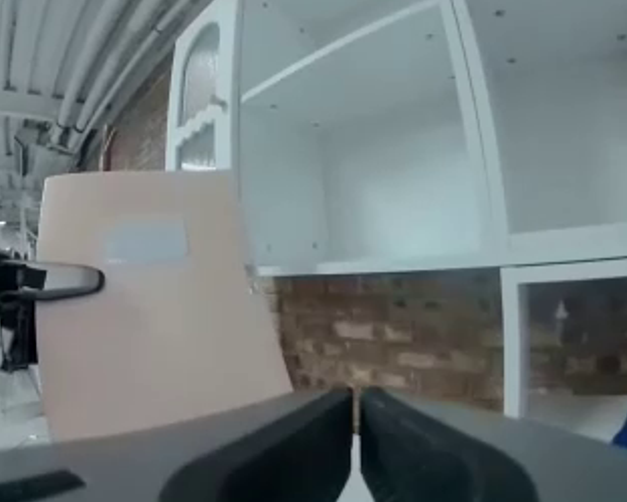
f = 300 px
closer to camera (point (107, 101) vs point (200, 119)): Point (200, 119).
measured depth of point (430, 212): 54.6 cm.
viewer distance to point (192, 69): 65.8 cm.
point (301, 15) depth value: 63.8 cm.
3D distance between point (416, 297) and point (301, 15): 73.6 cm.
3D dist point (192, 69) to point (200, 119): 18.3 cm.
